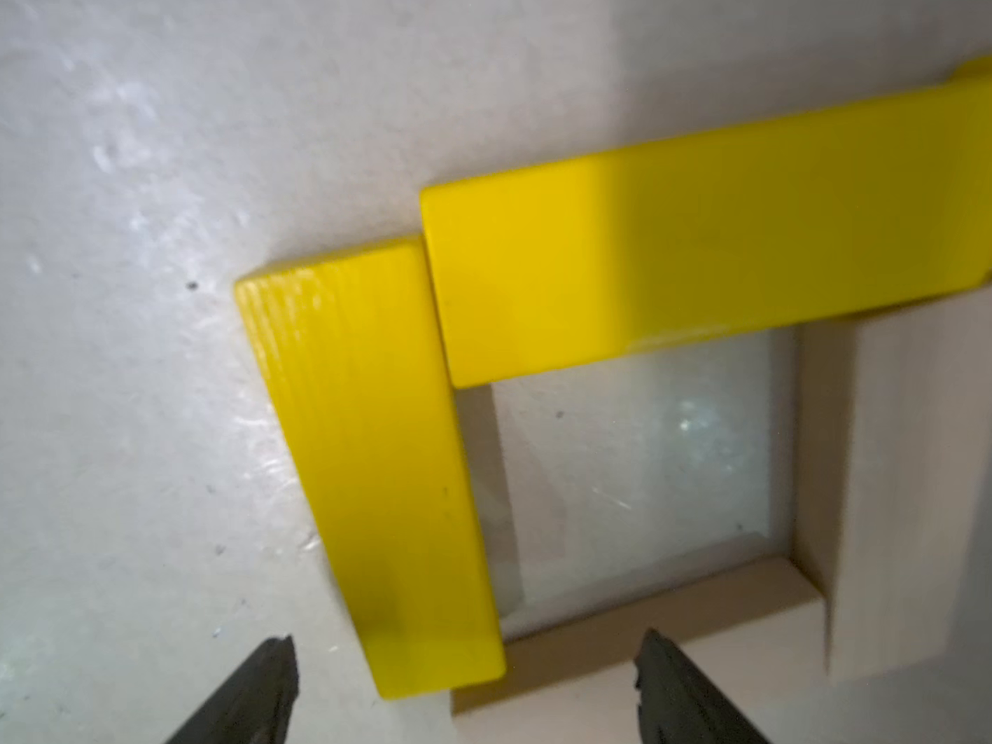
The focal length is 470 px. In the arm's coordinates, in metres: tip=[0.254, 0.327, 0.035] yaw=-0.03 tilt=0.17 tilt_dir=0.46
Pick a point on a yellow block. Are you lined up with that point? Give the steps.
Yellow block: at (341, 317)
Going straight down, the gripper lands at: (463, 638)
Offset right in the picture ~ -0.020 m
Offset up in the picture ~ 0.066 m
Picture right, in the arm's axes = (cos(yaw), sin(yaw)) = (cos(-0.03), sin(-0.03)) = (1.000, -0.030)
Picture up, in the arm's axes = (-sin(yaw), cos(yaw)) = (0.030, 1.000)
Move = offset right * picture right + offset up * picture up = -0.020 * (1.000, -0.030) + 0.066 * (0.030, 1.000) = (-0.018, 0.067) m
New position = tip + move = (0.254, 0.327) + (-0.018, 0.067) = (0.236, 0.394) m
Length of the move = sqrt((-0.018)**2 + 0.067**2) = 0.069 m
Lined up (within 0.02 m)? 0.069 >= 0.02, so no
